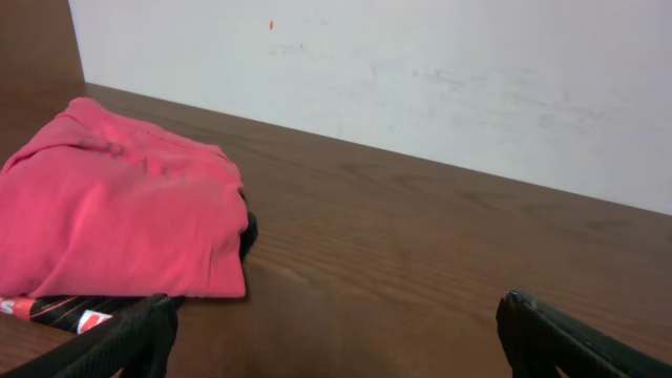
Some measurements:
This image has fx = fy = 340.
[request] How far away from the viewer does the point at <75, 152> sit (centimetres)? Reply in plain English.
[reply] 26.2 centimetres.
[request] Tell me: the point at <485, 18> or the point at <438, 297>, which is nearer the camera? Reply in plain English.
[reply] The point at <438, 297> is nearer.
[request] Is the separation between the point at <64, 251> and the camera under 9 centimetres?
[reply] Nope
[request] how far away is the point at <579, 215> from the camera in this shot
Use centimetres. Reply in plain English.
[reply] 54.2 centimetres.
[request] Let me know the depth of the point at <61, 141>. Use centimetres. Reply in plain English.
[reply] Somewhere near 27.2 centimetres.
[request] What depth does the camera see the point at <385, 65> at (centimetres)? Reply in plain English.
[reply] 54.6 centimetres from the camera.
